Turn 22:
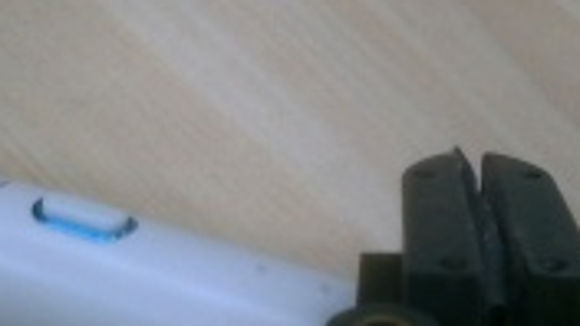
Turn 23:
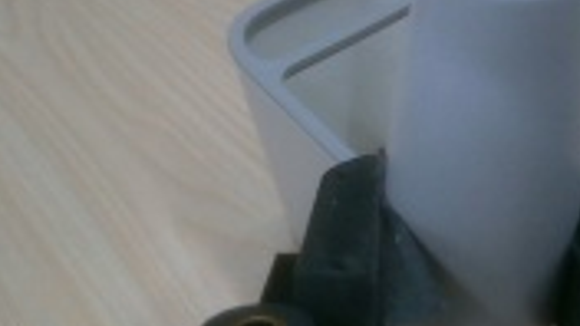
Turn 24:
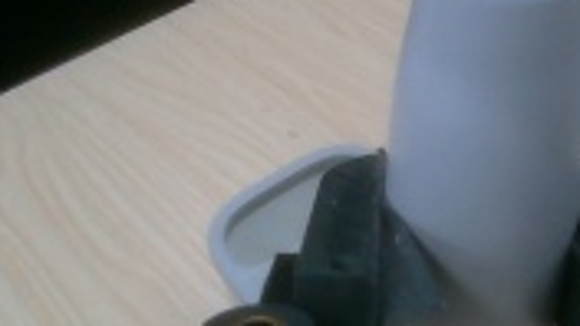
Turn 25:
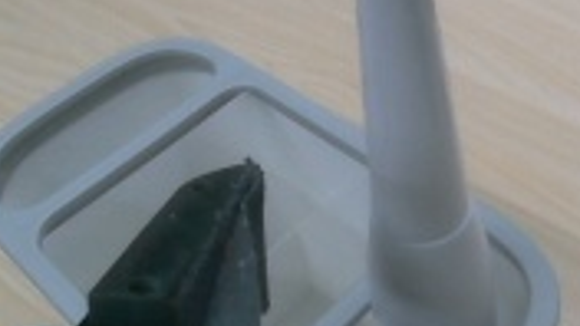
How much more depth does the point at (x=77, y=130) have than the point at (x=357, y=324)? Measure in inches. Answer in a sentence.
The offset in depth of the point at (x=77, y=130) relative to the point at (x=357, y=324) is 2.6 inches.

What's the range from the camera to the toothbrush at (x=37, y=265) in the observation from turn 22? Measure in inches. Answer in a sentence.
In camera coordinates, the toothbrush at (x=37, y=265) in the observation from turn 22 has a depth of 3.9 inches.

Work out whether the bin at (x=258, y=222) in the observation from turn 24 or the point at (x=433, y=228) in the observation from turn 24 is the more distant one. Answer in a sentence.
Between the bin at (x=258, y=222) in the observation from turn 24 and the point at (x=433, y=228) in the observation from turn 24, the more distant from the lens is the bin at (x=258, y=222) in the observation from turn 24.

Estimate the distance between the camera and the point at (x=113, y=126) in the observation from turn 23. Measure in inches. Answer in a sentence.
Measured from the camera, the point at (x=113, y=126) in the observation from turn 23 is 16.2 inches away.

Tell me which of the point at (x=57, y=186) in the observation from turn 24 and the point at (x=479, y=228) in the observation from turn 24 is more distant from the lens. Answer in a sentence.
Between the point at (x=57, y=186) in the observation from turn 24 and the point at (x=479, y=228) in the observation from turn 24, the one lying at greater depth is the point at (x=57, y=186) in the observation from turn 24.

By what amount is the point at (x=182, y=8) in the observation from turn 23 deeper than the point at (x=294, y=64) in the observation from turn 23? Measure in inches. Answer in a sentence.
From the viewpoint, the point at (x=182, y=8) in the observation from turn 23 is farther than the point at (x=294, y=64) in the observation from turn 23 by approximately 9.1 inches.

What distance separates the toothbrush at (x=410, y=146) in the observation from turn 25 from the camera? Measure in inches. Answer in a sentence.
The camera is separated from the toothbrush at (x=410, y=146) in the observation from turn 25 by 4.0 inches.

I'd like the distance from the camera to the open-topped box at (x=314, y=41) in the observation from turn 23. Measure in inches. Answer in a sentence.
The open-topped box at (x=314, y=41) in the observation from turn 23 appears at a camera distance of 10.0 inches.

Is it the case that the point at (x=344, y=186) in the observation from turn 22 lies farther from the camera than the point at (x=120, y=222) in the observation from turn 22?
Yes.

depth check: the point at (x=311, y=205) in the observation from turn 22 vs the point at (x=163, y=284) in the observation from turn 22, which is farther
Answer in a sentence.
When the point at (x=311, y=205) in the observation from turn 22 and the point at (x=163, y=284) in the observation from turn 22 are compared by camera distance, the farther is the point at (x=311, y=205) in the observation from turn 22.

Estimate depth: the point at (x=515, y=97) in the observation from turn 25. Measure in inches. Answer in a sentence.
The distance from the camera to the point at (x=515, y=97) in the observation from turn 25 comes out to 13.1 inches.

